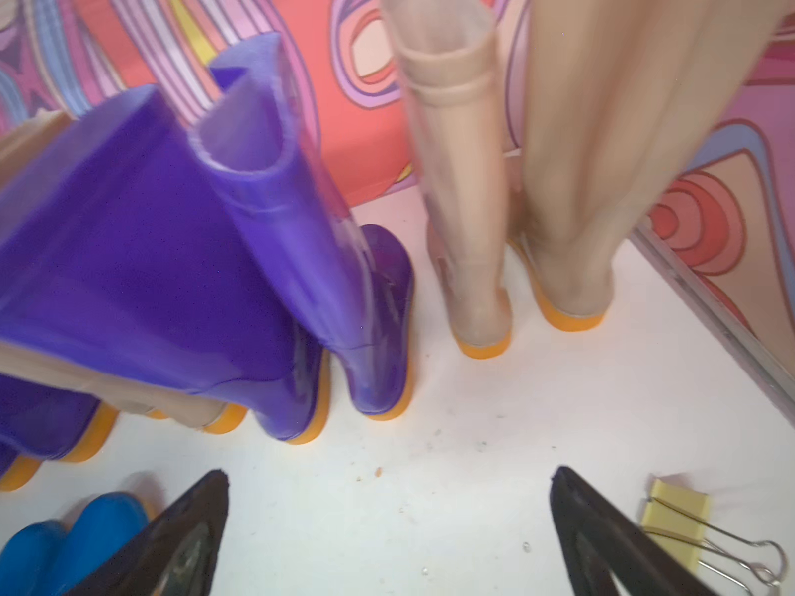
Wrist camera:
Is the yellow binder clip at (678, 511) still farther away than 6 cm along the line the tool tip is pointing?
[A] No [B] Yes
B
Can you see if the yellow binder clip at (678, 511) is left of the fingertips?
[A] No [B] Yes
A
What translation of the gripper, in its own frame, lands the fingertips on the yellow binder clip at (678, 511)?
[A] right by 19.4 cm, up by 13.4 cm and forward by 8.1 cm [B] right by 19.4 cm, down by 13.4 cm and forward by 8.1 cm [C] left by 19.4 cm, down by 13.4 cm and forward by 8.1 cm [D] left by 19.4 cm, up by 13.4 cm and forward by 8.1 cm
B
